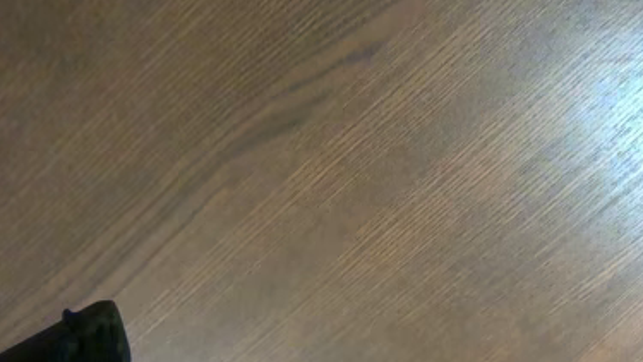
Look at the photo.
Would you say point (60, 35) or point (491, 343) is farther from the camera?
point (491, 343)
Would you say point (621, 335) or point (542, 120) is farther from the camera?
point (621, 335)
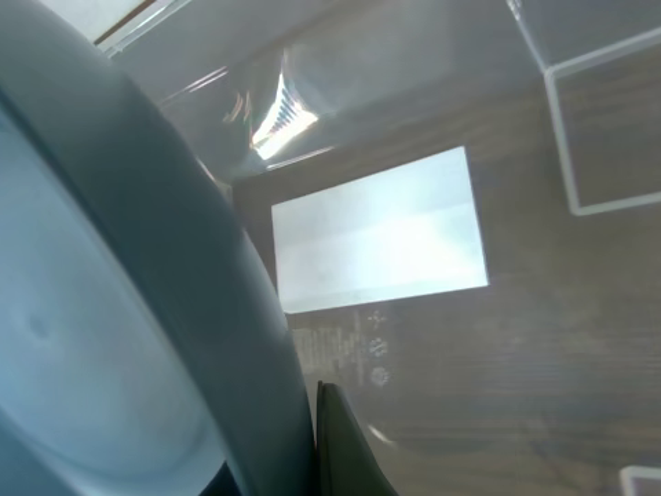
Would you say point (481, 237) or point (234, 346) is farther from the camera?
point (481, 237)
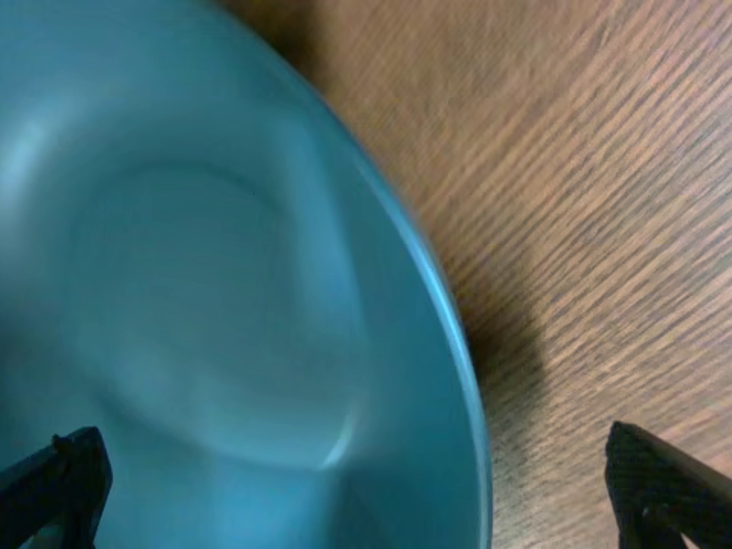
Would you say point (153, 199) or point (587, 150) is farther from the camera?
point (153, 199)
